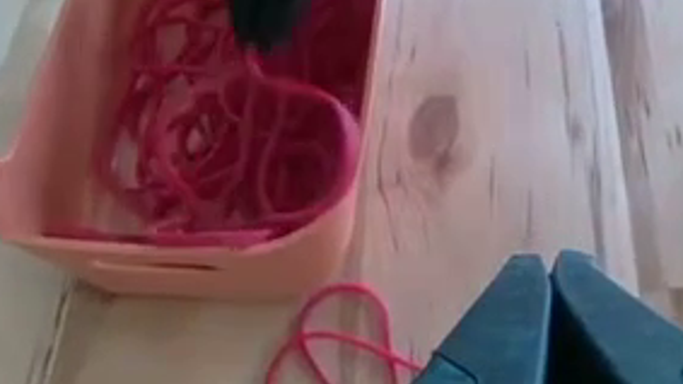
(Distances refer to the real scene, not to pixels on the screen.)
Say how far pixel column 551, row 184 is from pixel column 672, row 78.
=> about 66 millimetres
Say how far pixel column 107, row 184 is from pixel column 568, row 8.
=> about 177 millimetres
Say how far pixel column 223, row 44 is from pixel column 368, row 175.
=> about 71 millimetres
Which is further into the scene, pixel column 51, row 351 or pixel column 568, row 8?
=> pixel column 568, row 8
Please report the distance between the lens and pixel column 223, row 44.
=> about 286 millimetres
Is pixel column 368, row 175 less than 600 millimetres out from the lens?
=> yep
